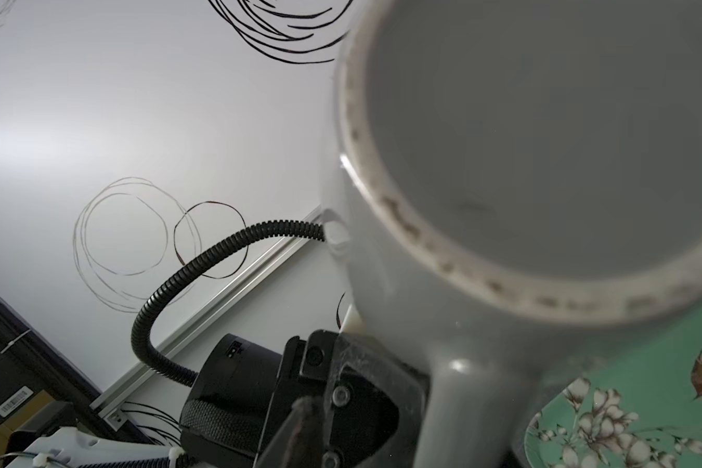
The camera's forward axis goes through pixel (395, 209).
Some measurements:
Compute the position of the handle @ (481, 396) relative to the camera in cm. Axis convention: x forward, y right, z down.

(5.8, 1.5, 2.9)

